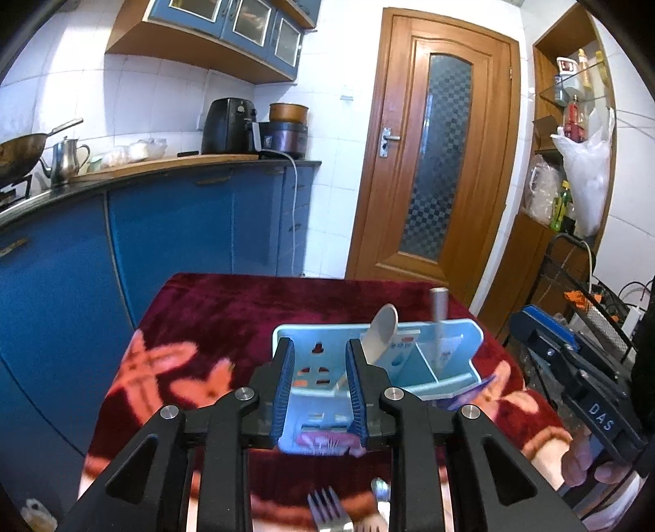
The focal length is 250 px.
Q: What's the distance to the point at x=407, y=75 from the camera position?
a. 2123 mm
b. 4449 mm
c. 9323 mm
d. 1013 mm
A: d.
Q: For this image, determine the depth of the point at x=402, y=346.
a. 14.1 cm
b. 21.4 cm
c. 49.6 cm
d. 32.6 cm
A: b.
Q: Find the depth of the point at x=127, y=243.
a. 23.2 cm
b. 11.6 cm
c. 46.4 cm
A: c.
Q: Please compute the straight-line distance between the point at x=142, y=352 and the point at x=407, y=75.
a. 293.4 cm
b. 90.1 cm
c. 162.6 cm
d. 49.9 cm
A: c.
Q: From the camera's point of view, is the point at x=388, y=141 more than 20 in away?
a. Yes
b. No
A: a.
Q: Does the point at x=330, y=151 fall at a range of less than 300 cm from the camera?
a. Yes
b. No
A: a.
